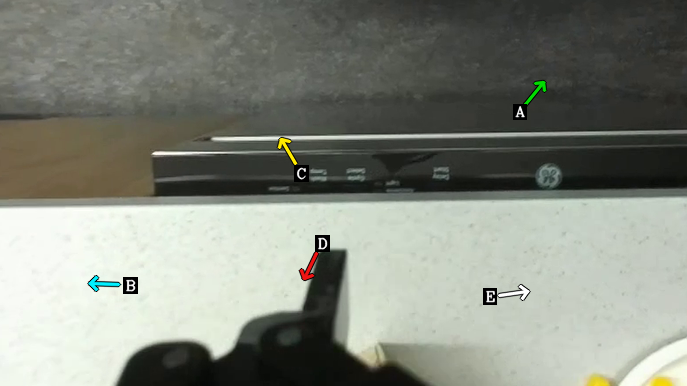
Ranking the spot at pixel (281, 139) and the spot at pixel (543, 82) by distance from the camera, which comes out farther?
spot at pixel (543, 82)

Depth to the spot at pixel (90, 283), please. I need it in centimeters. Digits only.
49.6

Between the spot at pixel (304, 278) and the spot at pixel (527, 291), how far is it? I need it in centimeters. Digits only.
16.5

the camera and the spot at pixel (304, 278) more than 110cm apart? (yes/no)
No.

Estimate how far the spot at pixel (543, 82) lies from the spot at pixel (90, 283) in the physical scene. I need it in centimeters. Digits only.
98.7

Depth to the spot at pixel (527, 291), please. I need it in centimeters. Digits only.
47.0

